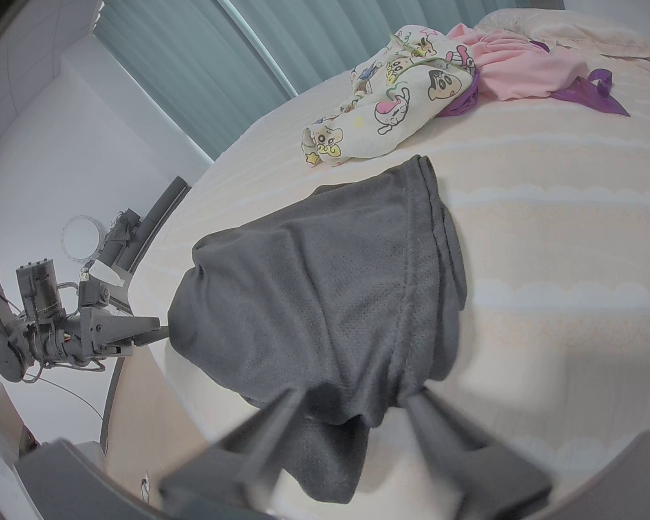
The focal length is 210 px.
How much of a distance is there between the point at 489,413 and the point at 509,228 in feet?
0.348

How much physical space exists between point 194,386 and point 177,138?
2.959 meters

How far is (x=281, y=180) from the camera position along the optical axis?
0.334m

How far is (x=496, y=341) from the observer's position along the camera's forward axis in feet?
0.254

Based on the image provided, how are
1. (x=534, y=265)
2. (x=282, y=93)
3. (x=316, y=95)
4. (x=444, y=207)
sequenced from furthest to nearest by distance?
1. (x=282, y=93)
2. (x=316, y=95)
3. (x=444, y=207)
4. (x=534, y=265)

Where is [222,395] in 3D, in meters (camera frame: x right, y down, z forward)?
(-0.093, 0.116, 0.156)

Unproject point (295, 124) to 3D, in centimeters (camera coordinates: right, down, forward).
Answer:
(-9.5, -40.1, 57.1)

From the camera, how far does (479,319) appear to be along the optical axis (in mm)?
88

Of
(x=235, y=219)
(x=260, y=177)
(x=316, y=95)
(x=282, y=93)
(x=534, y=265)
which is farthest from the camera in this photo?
(x=282, y=93)

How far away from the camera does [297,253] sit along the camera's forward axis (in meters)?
0.181

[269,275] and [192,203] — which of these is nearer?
[269,275]

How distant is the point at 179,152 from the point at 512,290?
306.8 centimetres

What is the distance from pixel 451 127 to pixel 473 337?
0.726 feet

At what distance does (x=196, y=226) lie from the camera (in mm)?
514

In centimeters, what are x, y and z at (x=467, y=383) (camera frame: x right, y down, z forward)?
(6.5, 5.7, 7.5)

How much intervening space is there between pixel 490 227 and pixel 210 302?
0.914ft

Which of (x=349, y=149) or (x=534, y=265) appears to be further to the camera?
(x=349, y=149)

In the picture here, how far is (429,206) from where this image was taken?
128mm

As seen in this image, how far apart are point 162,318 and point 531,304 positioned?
1.598 ft

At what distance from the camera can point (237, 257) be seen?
0.753 feet

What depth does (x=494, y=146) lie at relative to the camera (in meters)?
0.141

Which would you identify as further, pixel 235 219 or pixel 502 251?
pixel 235 219

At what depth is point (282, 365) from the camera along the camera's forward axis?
0.137 m
